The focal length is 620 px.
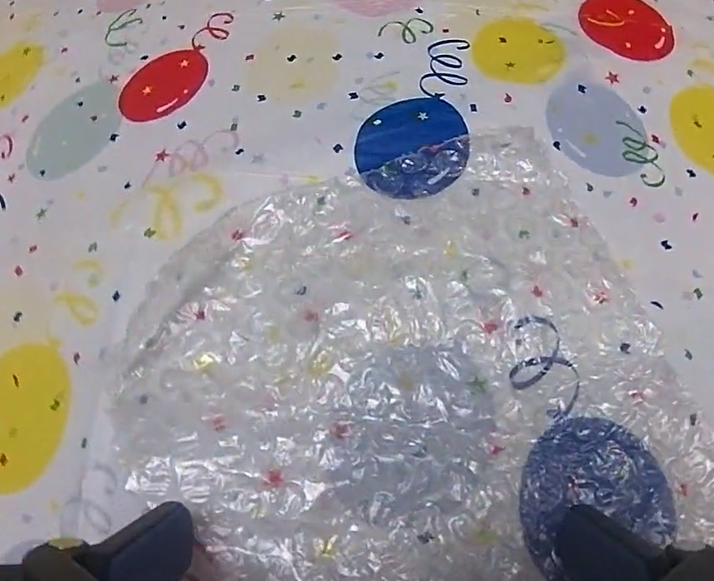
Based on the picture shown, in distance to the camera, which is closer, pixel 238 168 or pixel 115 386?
pixel 115 386

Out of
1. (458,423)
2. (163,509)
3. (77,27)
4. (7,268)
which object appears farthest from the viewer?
(77,27)

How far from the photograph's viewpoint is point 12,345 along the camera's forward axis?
180 millimetres

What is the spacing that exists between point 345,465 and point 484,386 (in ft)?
0.139

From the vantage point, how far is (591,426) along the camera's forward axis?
0.154 m

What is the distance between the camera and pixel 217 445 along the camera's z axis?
0.160 m

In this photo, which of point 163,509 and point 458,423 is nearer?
point 163,509

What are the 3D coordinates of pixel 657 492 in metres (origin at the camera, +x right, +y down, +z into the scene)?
(0.080, 0.052, 0.144)

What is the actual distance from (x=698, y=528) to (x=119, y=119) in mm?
239

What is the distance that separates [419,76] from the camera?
0.713 feet

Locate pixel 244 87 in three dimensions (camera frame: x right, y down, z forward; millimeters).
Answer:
(-42, -77, 222)

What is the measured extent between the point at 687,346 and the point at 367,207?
0.346ft

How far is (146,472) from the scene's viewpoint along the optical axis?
0.517 feet

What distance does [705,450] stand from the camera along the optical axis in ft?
0.484

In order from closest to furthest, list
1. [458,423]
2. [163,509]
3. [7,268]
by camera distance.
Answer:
1. [163,509]
2. [458,423]
3. [7,268]

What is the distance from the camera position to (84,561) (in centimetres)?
9.7

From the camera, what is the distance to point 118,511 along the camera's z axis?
0.501 ft

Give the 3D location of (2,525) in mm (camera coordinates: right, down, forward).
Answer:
(-107, 66, 153)

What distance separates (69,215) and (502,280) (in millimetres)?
148

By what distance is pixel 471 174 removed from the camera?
0.195 meters

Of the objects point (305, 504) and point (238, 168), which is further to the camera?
point (238, 168)

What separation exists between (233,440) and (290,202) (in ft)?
0.252

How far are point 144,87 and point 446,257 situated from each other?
141 mm
